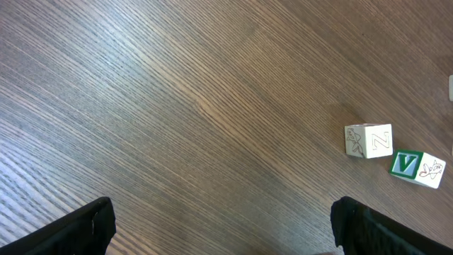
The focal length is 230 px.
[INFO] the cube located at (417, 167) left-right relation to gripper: Right
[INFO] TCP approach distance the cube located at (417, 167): 11.4 cm
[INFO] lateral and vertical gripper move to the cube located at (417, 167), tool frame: Right: 18.8 cm and down: 6.1 cm
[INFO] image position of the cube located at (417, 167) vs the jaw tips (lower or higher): Higher
